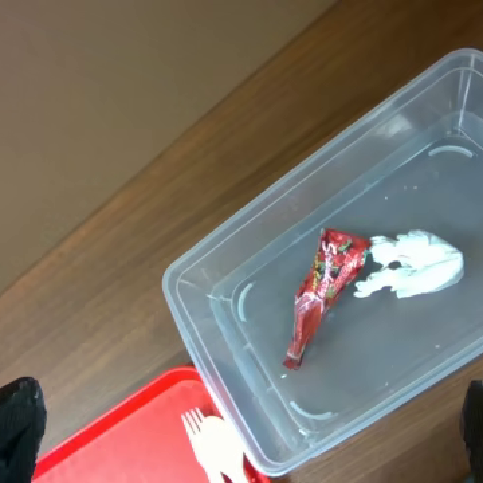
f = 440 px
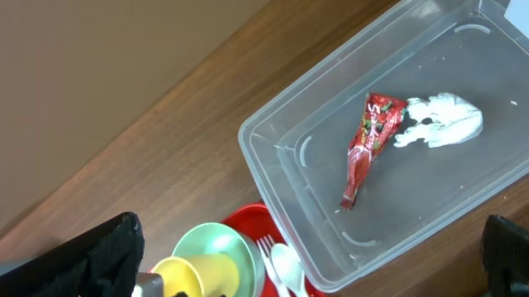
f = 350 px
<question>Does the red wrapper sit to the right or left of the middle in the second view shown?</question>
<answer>right</answer>
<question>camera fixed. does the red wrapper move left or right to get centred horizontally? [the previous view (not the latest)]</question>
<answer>left</answer>
